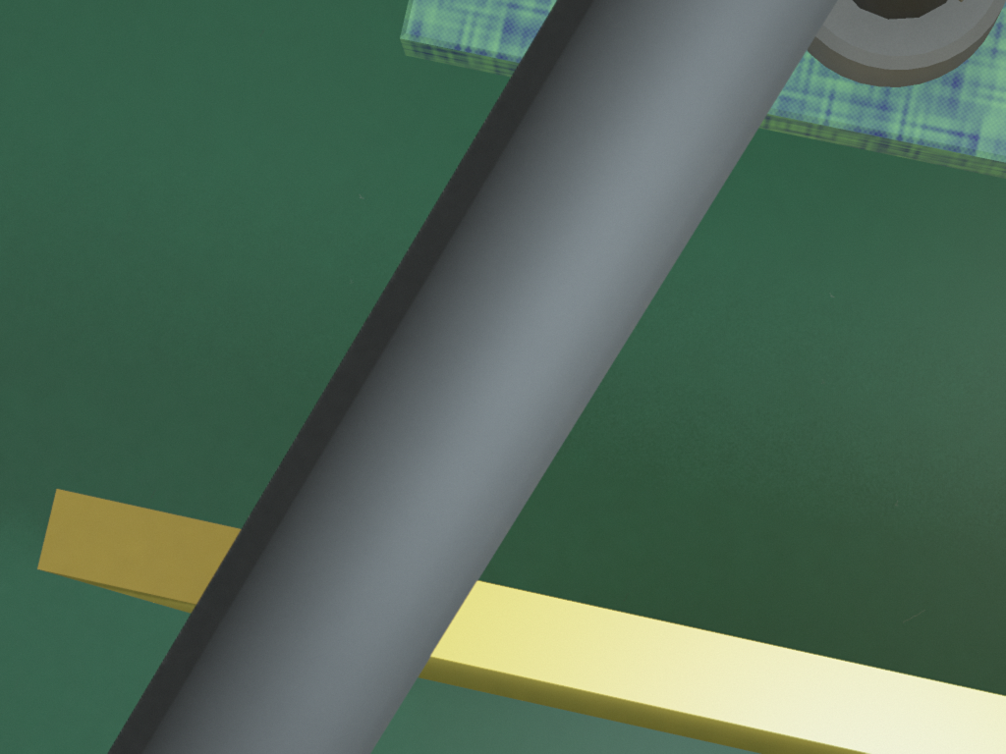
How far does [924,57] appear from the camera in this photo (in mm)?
995

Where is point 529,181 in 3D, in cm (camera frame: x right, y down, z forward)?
(0.5, -3.9, 55.5)

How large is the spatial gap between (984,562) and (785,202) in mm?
253

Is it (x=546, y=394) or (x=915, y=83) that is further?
(x=915, y=83)

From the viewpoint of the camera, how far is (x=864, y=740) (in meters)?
0.663

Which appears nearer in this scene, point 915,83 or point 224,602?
point 224,602

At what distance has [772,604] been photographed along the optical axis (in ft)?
5.583

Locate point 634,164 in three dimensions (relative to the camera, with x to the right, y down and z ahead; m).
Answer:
(0.026, -0.042, 0.551)

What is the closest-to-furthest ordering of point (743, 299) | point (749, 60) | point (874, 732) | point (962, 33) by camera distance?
1. point (749, 60)
2. point (874, 732)
3. point (962, 33)
4. point (743, 299)

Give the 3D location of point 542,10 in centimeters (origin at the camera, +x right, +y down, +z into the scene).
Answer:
(1.5, -13.6, 103.8)

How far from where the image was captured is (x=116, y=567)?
0.677 meters

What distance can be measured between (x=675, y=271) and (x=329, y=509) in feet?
3.846

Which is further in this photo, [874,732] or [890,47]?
[890,47]

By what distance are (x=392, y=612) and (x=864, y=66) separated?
47.9cm

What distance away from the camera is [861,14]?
0.996m

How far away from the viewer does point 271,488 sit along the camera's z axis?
1.920 ft

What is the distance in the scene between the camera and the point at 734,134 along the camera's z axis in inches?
21.97

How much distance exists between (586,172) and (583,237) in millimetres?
13

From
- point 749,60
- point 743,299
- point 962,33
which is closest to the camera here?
point 749,60

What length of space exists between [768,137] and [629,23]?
1203 mm

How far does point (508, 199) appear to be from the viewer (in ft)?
1.827

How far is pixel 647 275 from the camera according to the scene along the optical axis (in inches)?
22.25

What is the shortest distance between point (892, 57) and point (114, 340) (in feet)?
2.769
